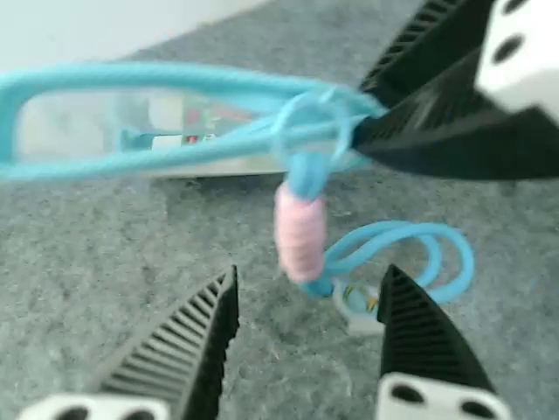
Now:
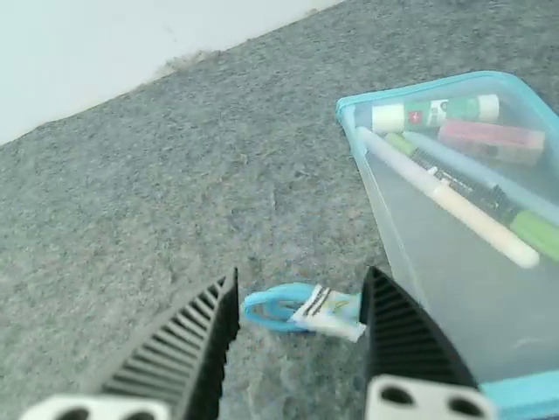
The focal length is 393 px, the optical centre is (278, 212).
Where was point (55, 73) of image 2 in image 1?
out of view
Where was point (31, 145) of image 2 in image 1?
out of view
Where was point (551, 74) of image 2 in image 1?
hidden
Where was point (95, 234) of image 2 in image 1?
out of view
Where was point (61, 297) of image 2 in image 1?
out of view
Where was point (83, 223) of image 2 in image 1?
out of view
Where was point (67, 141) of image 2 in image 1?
out of view
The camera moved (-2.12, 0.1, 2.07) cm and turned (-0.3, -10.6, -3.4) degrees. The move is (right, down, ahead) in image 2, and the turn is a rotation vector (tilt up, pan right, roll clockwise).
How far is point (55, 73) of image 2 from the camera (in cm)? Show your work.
Same point in image 1: out of view, so can't triangulate
Estimated depth ≈ 33.9 cm
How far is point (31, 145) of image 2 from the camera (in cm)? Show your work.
Same point in image 1: out of view, so can't triangulate
Estimated depth ≈ 34.1 cm
